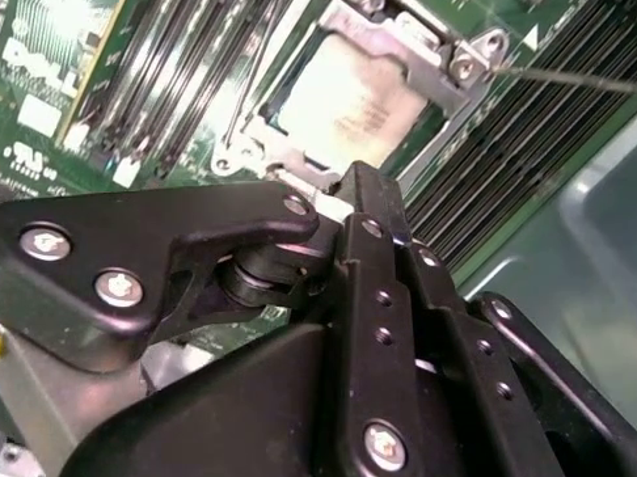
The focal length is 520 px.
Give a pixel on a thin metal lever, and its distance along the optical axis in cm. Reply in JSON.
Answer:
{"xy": [591, 80], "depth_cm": 13.8}

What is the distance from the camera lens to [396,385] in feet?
0.24

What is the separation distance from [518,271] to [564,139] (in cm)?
5.7

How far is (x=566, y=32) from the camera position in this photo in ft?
0.58

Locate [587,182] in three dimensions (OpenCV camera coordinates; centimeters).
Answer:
(10.9, -2.3, 20.7)

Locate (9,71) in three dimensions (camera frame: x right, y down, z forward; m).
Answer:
(-0.113, -0.061, 0.188)

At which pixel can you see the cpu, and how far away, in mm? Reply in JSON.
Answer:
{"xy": [349, 102], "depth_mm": 187}

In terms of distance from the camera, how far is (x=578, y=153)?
20.5 centimetres

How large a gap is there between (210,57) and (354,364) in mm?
143

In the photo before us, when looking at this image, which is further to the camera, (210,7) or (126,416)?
(210,7)

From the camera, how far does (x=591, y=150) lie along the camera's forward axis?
20.4cm

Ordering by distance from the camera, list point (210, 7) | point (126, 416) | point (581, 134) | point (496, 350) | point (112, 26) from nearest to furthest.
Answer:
point (126, 416) < point (496, 350) < point (112, 26) < point (210, 7) < point (581, 134)

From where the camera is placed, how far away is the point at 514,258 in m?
0.22

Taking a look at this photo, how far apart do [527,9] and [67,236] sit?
0.17m

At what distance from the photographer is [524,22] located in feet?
0.58

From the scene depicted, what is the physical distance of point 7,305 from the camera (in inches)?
2.69

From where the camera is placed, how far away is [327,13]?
17.2 centimetres

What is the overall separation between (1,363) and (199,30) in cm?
13.8

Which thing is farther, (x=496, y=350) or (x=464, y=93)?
(x=464, y=93)
